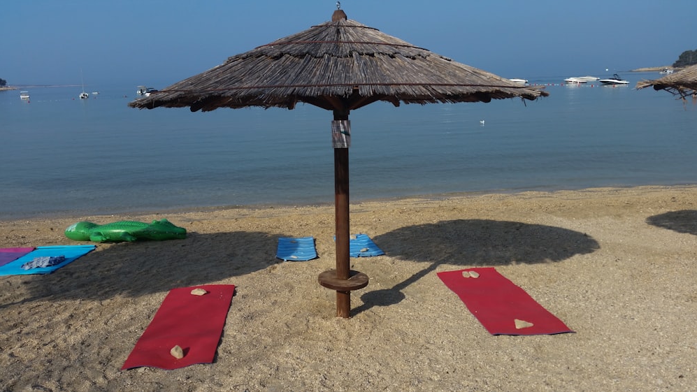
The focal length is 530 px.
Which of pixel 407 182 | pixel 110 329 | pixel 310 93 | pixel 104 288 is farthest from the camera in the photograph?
pixel 407 182

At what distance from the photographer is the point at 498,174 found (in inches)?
650

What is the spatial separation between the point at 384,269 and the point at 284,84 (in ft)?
9.83

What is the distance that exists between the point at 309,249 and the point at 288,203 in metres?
6.00

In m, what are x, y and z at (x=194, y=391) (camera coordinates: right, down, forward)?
(-1.12, 1.43, 3.84)

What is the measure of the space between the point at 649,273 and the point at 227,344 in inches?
190

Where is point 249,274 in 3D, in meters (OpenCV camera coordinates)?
(-1.19, 0.95, 6.37)

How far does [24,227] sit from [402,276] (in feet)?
26.3

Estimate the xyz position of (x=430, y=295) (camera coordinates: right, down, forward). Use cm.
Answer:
(88, 106, 561)

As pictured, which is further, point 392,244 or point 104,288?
point 392,244

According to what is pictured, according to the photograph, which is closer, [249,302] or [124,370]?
[124,370]

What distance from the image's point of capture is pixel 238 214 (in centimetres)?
1140

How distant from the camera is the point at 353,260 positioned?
22.4 feet

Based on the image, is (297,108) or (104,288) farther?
(297,108)

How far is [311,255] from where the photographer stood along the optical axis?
7043 millimetres

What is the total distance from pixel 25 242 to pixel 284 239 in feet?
13.3

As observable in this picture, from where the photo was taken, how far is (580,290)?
18.6 ft

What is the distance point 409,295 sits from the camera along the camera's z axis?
562cm

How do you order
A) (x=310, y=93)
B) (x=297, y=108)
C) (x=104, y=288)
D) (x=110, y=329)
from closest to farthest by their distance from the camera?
(x=310, y=93)
(x=110, y=329)
(x=104, y=288)
(x=297, y=108)

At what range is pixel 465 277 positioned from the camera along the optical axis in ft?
20.0

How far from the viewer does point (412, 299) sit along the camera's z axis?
5.50 metres

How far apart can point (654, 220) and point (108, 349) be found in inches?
324

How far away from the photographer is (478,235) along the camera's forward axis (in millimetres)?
7931
